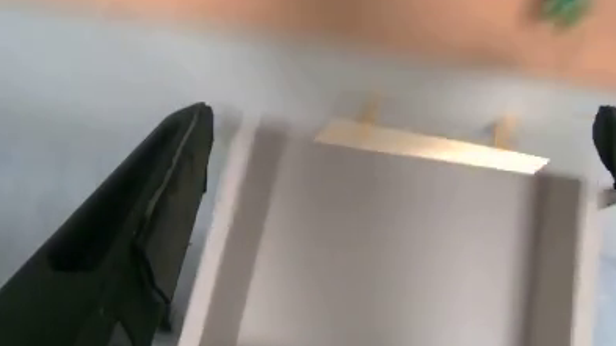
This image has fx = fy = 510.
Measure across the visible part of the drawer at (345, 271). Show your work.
Actual span ≈ 36.3 cm
Edges: (201, 260), (593, 291)
Apparent span = √((593 - 201)² + (291 - 260)²) = 393 px
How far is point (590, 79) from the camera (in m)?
0.236
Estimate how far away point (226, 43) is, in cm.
24.9
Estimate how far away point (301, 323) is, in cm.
59.0
